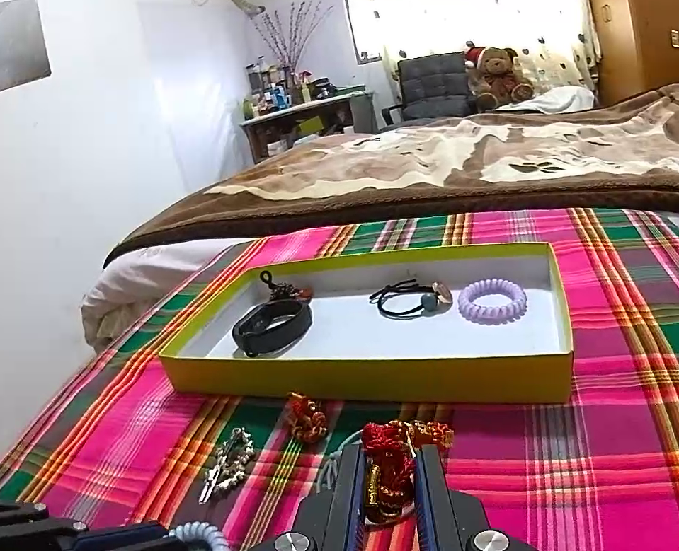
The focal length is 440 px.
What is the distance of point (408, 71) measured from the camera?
248.6 cm

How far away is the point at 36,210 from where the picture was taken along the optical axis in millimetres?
1293

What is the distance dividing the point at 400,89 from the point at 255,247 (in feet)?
7.610

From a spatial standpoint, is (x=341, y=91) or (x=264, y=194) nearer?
(x=264, y=194)

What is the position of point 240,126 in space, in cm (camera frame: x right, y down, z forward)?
(-62.3, -94.2, 256.8)

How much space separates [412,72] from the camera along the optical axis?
97.47 inches

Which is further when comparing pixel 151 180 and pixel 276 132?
pixel 276 132

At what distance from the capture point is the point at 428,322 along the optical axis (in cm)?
30.9

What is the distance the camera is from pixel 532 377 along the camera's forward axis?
0.666ft

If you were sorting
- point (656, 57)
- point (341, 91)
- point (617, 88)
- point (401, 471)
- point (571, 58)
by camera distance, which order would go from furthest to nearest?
point (341, 91) > point (571, 58) > point (617, 88) > point (656, 57) > point (401, 471)

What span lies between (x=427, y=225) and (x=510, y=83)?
7.509 feet

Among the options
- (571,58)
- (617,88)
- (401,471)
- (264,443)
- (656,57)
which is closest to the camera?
(401,471)

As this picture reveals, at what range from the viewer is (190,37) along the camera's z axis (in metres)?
2.124

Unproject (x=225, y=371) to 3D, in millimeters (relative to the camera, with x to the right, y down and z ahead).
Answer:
(-76, 61, 276)

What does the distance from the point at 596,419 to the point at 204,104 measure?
2.500 metres

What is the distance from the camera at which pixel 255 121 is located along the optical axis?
100.70 inches

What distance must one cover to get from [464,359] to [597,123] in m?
1.687

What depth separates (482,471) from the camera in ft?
0.596

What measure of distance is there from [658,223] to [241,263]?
487 mm

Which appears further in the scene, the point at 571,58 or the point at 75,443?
the point at 571,58

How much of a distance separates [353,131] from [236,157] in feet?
2.325

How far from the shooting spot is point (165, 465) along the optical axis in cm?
23.9

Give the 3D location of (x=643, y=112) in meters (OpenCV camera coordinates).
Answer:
(1.143, -0.703, 1.317)
